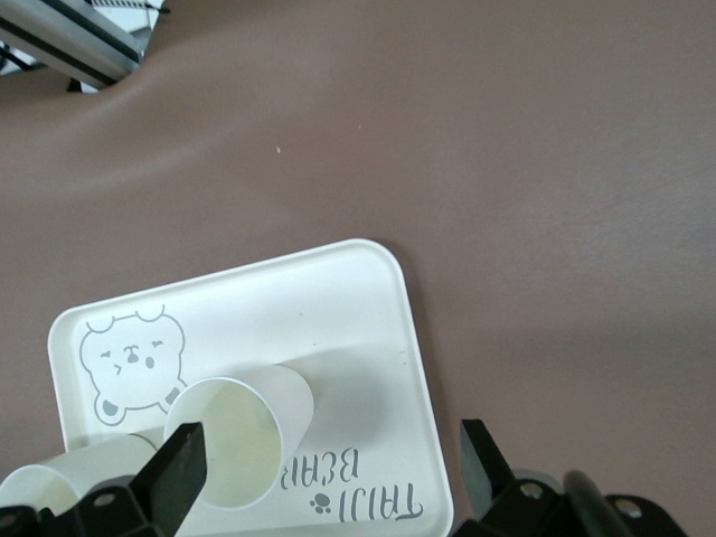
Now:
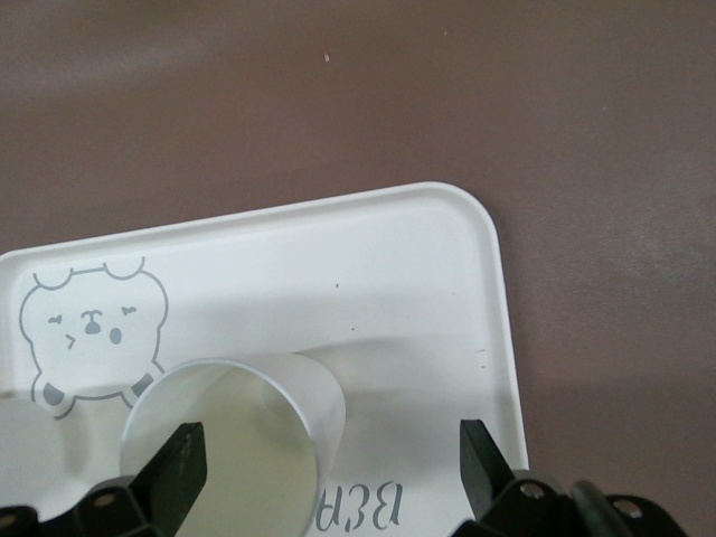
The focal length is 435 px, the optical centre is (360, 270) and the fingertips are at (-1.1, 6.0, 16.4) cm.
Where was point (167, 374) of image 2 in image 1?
[187, 388]
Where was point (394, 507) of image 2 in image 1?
[353, 465]
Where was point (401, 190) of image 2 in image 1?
[336, 246]
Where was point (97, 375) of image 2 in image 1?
[140, 391]
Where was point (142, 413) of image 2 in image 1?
[173, 417]
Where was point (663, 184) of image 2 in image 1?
[517, 225]
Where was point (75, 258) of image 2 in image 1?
[115, 309]
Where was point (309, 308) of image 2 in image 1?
[282, 331]
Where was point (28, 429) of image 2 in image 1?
[94, 434]
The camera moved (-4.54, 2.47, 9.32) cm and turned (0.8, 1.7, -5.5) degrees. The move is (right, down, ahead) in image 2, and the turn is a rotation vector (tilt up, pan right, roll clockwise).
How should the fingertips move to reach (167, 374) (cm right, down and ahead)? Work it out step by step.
Same point in image 1: (187, 388)
Lens distortion: small
Corrected for the turn = (187, 388) rotated by (-0.8, -1.7, 5.5) degrees = (160, 378)
Parallax in x = 160 - 167 = -7 px, too small to triangulate
Depth by eye: about 15.8 cm
Right of the camera = (x - centre x) * depth / focal length = (167 - 360) * 15.8 / 435 = -7.0 cm
Down from the camera = (y - centre y) * depth / focal length = (374 - 270) * 15.8 / 435 = 3.8 cm
Offset = (right, down, depth) - fingertips = (-7.0, 3.8, 15.8) - (-1.1, 6.0, 16.4) = (-5.9, -2.2, -0.6) cm
Between the fingers? no
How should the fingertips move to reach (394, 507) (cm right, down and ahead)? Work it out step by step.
Same point in image 1: (353, 465)
Lens distortion: small
Corrected for the turn = (353, 465) rotated by (-0.8, -1.7, 5.5) degrees = (321, 470)
Parallax in x = 321 - 394 = -73 px
Pixels from centre = 321 - 360 = -39 px
Depth = (focal length * move right - pixels from centre * move ahead) / parallax = (435 * (-4.54) - (-39) * 9.32) / (-73) = (-1974.9 - (-363.48)) / (-73) = -1611.42 / (-73) = 22.1 cm
Right of the camera: about 1.7 cm
Down from the camera: about 12.2 cm
Offset = (right, down, depth) - fingertips = (1.7, 12.2, 22.1) - (-1.1, 6.0, 16.4) = (2.8, 6.2, 5.7) cm
Between the fingers? no
